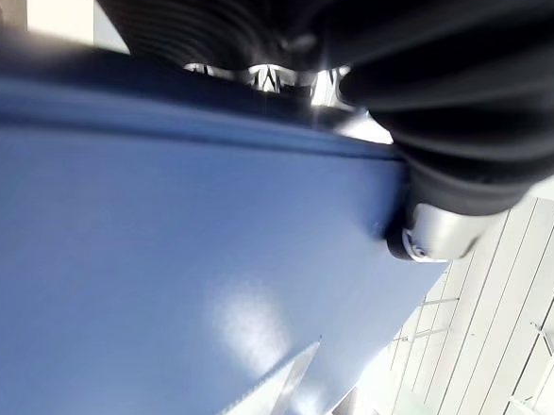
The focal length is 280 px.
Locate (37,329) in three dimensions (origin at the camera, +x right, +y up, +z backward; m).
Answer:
(-0.042, -0.021, -0.050)

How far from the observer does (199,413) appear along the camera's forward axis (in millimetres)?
94

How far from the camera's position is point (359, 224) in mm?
90

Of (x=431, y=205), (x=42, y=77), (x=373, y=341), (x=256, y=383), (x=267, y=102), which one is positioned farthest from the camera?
(x=373, y=341)

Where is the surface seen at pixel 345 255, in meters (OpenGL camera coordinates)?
(0.023, -0.016, -0.095)

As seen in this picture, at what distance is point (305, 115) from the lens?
65 millimetres

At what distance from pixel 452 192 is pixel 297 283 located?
0.163 ft

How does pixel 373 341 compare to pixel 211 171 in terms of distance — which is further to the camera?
pixel 373 341

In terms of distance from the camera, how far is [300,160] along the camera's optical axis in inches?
2.54

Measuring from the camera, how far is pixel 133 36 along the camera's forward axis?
0.070 m

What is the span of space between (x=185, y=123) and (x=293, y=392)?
0.138 meters

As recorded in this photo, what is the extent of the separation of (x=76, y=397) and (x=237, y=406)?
6.3cm

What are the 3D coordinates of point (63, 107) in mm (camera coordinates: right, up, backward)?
(-28, 13, -38)

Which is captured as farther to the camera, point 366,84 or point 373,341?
point 373,341

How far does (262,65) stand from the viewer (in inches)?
2.73

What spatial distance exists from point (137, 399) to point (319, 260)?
61 millimetres

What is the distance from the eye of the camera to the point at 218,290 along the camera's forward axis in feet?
0.229

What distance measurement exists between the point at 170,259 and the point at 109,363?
2.9 centimetres

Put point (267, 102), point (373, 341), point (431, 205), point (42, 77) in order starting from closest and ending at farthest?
point (42, 77), point (267, 102), point (431, 205), point (373, 341)

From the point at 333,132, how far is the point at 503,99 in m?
0.031

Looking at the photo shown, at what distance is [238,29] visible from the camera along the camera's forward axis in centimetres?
6.3

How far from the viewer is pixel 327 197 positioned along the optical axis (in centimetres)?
7.5

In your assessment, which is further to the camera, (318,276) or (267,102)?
(318,276)
